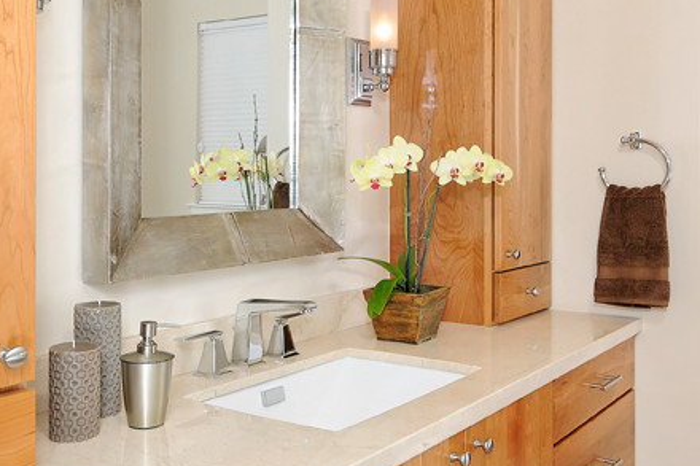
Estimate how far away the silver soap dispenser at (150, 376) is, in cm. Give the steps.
Endpoints: (147, 321), (147, 430)
Physical size ≈ 17.9 cm
Size in pixels = 430 − 321 = 109 px
Focal length ≈ 820 px
Distance from the camera = focal length × physical size / size in pixels = 820 × 17.9 / 109 = 134.7 cm
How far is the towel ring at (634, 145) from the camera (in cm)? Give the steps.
Endpoints: (598, 170), (672, 170)
Physical size ≈ 22.0 cm
Size in pixels = 672 − 598 = 74 px
Distance from the camera = focal length × physical size / size in pixels = 820 × 22.0 / 74 = 243.8 cm
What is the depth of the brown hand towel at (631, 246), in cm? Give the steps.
Endpoints: (631, 187), (631, 307)
Physical size ≈ 34.2 cm
Size in pixels = 307 − 187 = 120 px
Distance from the camera = focal length × physical size / size in pixels = 820 × 34.2 / 120 = 233.7 cm
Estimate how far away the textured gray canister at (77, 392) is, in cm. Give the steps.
Endpoints: (74, 341), (74, 443)
Physical size ≈ 15.8 cm
Size in pixels = 443 − 341 = 102 px
Distance from the camera = focal length × physical size / size in pixels = 820 × 15.8 / 102 = 127.0 cm
